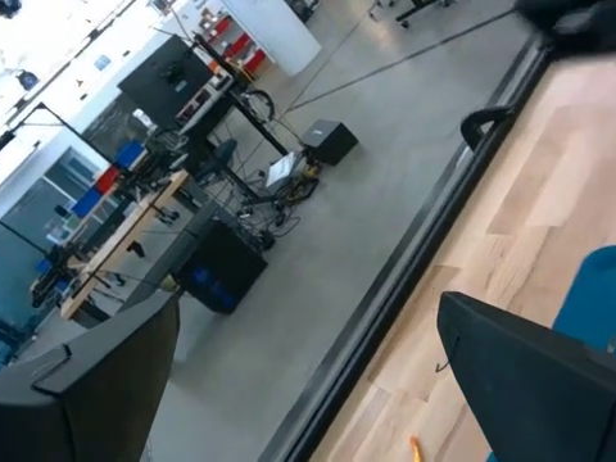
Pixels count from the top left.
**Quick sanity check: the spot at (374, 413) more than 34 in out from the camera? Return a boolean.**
false

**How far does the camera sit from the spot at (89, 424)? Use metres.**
0.06 m

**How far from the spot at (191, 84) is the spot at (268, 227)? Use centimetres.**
127 cm

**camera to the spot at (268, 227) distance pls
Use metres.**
3.32 m

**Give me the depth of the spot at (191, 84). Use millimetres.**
3156 mm

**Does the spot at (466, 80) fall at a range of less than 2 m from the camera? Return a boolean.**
false

